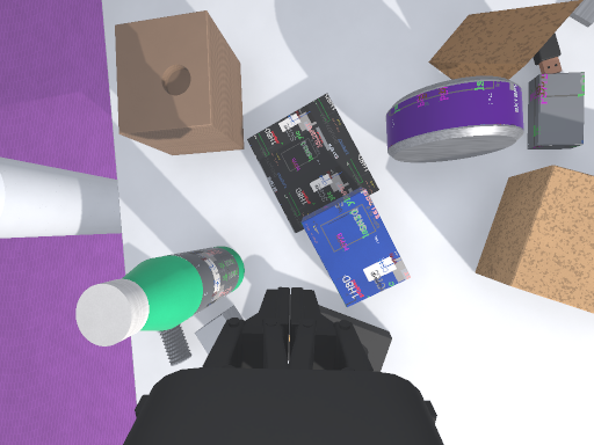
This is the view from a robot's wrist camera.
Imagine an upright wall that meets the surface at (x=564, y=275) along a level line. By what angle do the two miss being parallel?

approx. 90°

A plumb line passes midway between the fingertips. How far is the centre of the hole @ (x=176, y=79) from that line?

approx. 0.171 meters

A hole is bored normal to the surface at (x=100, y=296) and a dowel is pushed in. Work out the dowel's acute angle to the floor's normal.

approx. 0°

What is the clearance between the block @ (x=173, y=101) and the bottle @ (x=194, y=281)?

approx. 0.089 meters

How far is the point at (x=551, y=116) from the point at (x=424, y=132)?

approx. 0.126 meters

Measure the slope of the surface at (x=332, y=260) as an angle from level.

approx. 10°

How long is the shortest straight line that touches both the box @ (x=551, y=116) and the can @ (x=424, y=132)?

approx. 0.036 meters

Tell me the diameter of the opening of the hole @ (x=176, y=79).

approx. 0.022 meters

